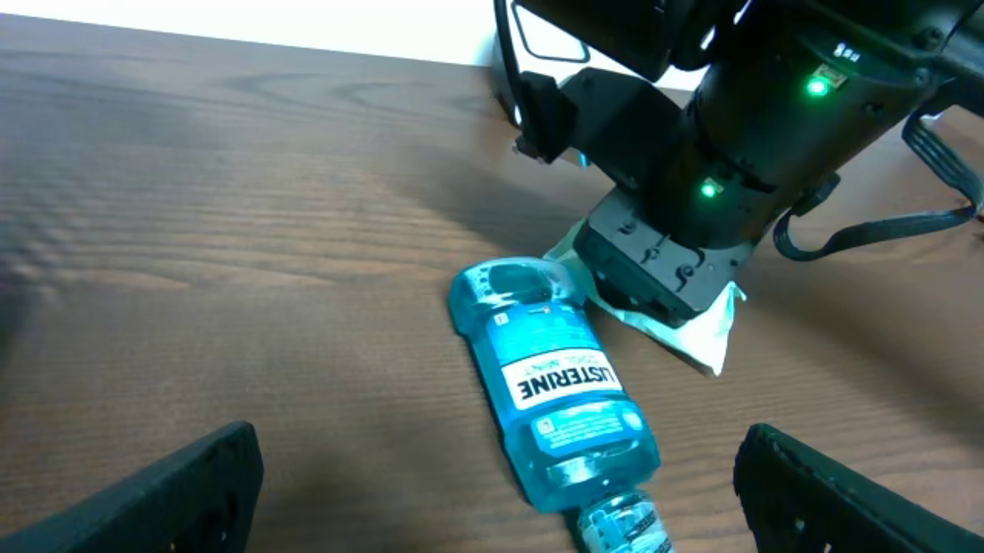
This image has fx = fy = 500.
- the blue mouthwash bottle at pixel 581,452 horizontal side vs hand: Right
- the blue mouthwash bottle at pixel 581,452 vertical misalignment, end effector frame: 8.6 centimeters down
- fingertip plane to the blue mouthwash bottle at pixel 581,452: 8.5 centimeters
